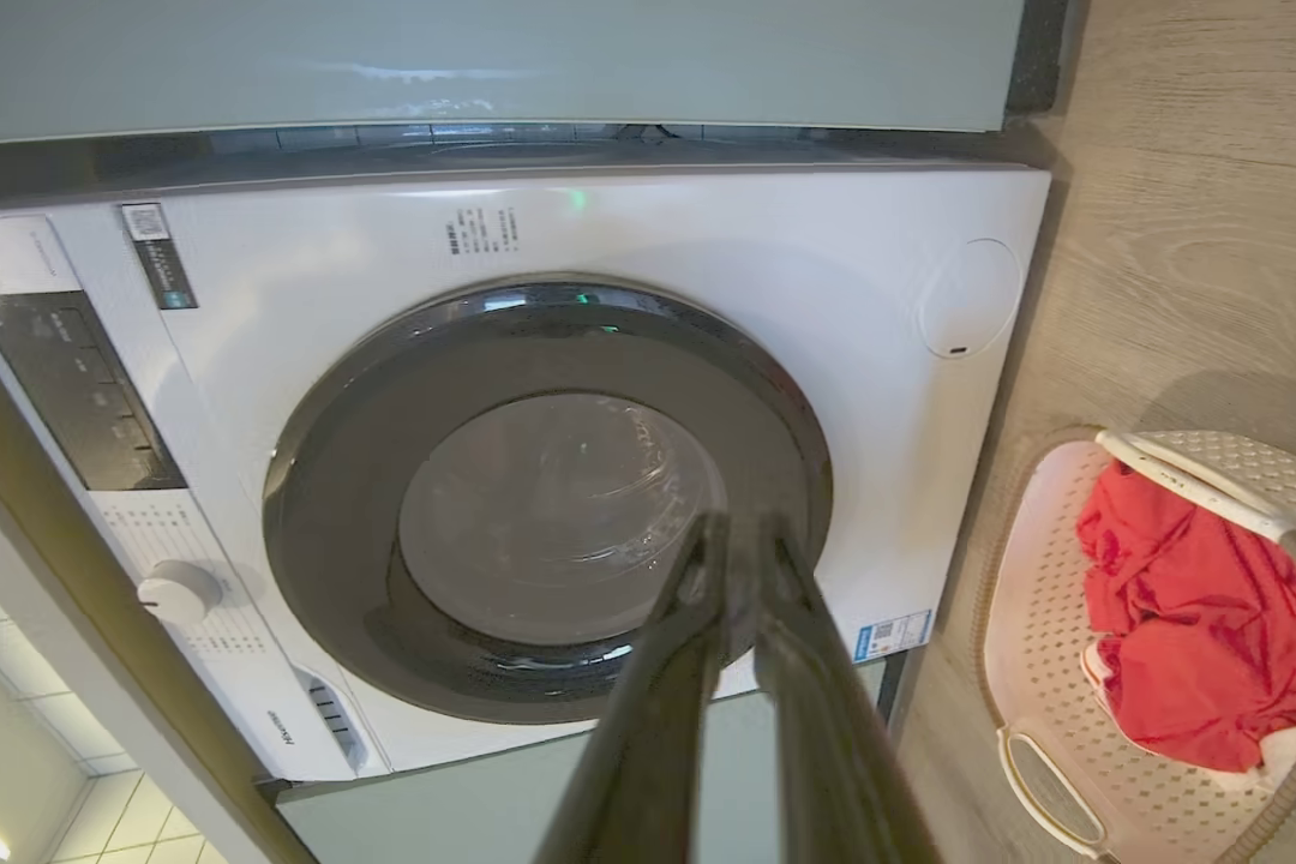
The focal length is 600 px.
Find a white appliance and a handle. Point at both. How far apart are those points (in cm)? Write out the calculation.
White appliance: pixel (403, 388), depth ≈ 42.5 cm
Handle: pixel (1165, 466), depth ≈ 31.8 cm
Offset across the image ≈ 47.4 cm
Depth offset = 42.5 - 31.8 = 10.7 cm
Distance = √(offset across the image² + depth offset²) = √(47.4² + 10.7²) = 48.6 cm
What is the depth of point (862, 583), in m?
0.712
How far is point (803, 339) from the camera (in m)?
0.526
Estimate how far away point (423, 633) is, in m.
0.549
